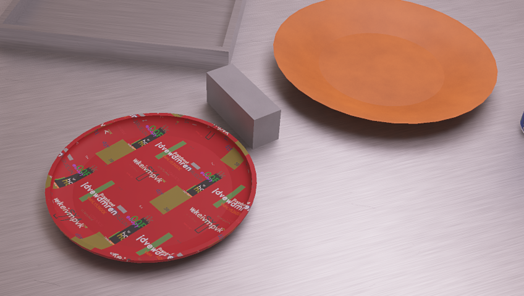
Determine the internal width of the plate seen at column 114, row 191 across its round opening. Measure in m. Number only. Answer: 0.163
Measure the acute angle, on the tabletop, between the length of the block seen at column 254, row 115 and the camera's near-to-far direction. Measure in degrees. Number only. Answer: 36
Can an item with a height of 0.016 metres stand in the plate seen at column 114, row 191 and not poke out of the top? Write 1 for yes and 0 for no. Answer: 0
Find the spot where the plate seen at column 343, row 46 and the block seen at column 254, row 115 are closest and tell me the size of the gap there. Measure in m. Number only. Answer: 0.041
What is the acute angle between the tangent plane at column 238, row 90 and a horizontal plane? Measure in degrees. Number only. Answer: 0
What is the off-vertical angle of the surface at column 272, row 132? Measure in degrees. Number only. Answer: 0
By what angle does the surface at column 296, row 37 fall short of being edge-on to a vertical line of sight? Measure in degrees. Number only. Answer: 66
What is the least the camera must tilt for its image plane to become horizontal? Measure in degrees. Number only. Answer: 48
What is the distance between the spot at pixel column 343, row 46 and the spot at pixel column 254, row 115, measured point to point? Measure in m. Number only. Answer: 0.189
